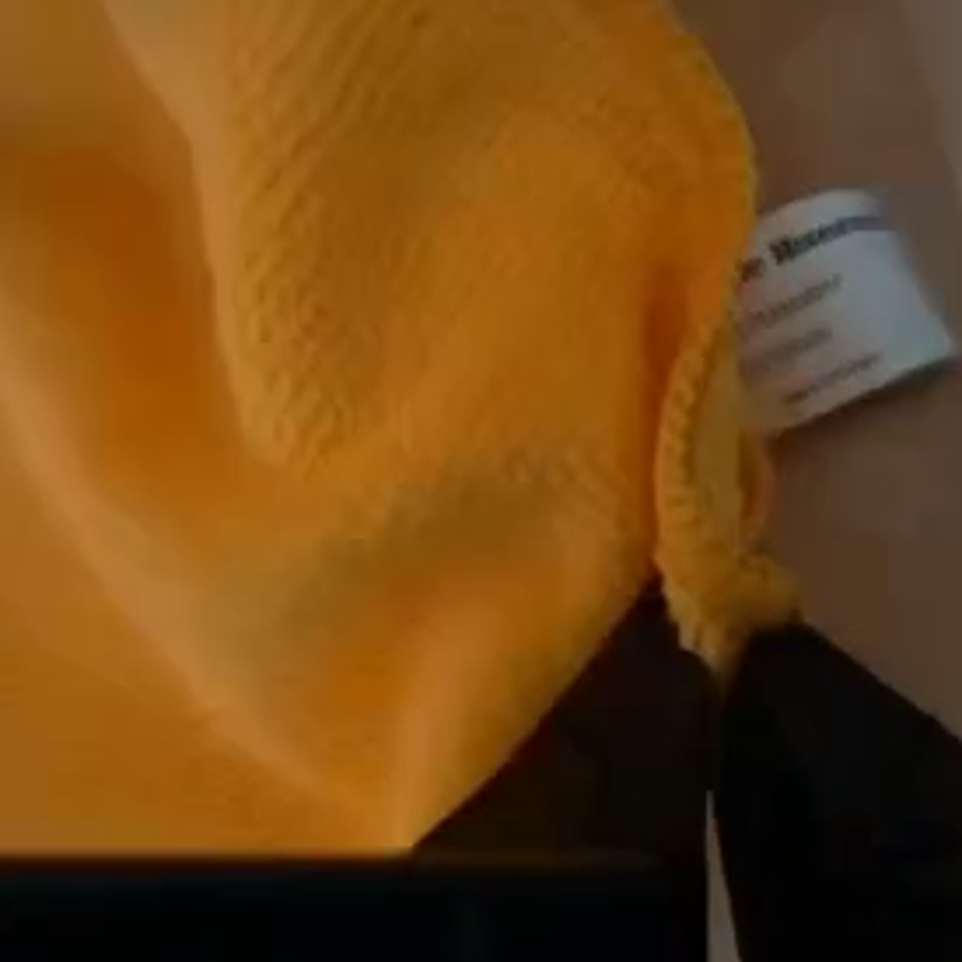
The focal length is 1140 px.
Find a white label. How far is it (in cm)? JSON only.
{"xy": [837, 323], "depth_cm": 12.1}
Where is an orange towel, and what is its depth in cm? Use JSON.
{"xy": [113, 435], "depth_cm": 13.1}
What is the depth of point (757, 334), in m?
0.12
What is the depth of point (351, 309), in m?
0.11
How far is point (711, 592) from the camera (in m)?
0.10
